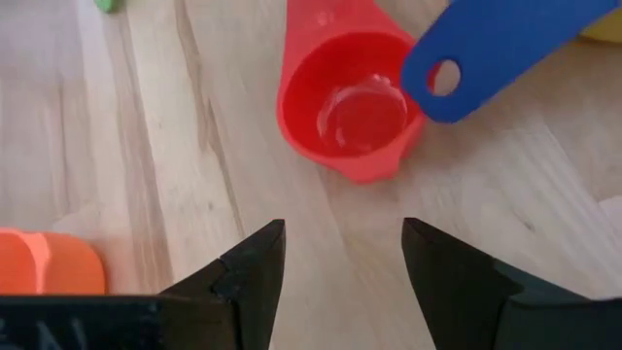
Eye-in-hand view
For the jaws to point directly at the red cup near x=351, y=120, the camera frame direction is up.
The left/right displacement of the red cup near x=351, y=120 relative to the tool tip is 0.6 cm right.
In this image, the depth of the red cup near x=351, y=120 is roughly 13.8 cm.
